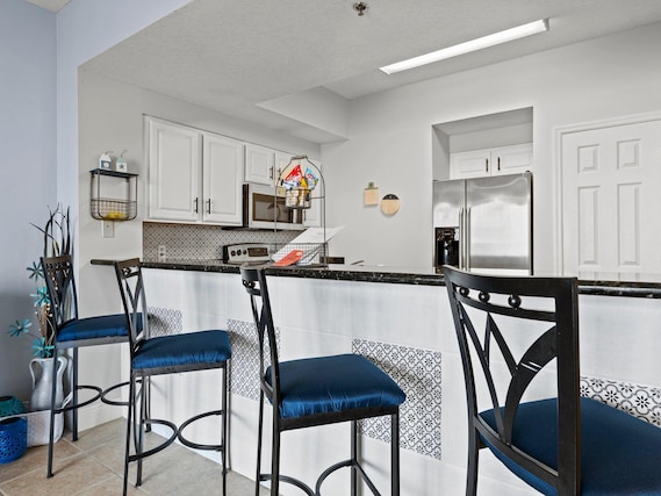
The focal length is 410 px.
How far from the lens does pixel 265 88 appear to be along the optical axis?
3.14 m

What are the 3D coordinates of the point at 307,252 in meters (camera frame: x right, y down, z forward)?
(-0.12, 0.02, 2.18)

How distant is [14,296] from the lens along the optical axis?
2705 millimetres

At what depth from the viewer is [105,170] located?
2695mm

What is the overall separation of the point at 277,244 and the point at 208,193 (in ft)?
4.35

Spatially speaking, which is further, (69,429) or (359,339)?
(69,429)

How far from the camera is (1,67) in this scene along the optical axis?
2629 millimetres

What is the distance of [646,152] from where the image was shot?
10.00ft

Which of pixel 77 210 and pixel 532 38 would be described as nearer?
pixel 77 210

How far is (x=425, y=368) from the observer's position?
4.96 feet

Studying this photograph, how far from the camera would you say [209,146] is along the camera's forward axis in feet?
11.6

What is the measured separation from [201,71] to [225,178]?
103 centimetres

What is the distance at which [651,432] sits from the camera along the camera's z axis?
87 centimetres

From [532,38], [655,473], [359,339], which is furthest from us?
[532,38]

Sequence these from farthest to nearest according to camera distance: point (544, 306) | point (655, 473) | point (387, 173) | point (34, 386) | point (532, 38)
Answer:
1. point (387, 173)
2. point (532, 38)
3. point (34, 386)
4. point (544, 306)
5. point (655, 473)

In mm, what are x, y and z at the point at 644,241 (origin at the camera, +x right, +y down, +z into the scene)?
(2361, -52, 3054)

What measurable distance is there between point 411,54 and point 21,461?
3.32 m

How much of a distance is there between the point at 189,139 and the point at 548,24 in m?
2.89

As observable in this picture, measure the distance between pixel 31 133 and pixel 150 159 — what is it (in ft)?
2.40

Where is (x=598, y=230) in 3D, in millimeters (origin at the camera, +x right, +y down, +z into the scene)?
(2138, -139, 3236)

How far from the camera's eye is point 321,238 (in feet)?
7.13

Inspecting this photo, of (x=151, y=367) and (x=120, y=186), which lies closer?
(x=151, y=367)

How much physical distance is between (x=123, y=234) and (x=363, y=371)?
2258mm
